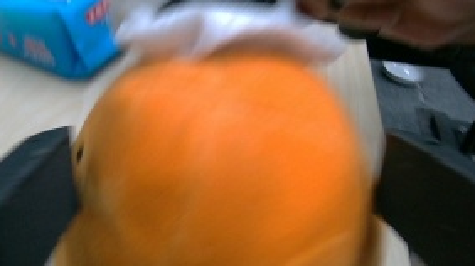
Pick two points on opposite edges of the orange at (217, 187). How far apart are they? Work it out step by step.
Actual size: about 7.5 cm
Edges: (80, 187), (373, 187)
Size in pixels = 373 - 80 = 293 px
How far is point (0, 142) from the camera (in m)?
0.25
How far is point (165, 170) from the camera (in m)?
0.09
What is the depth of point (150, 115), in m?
0.09
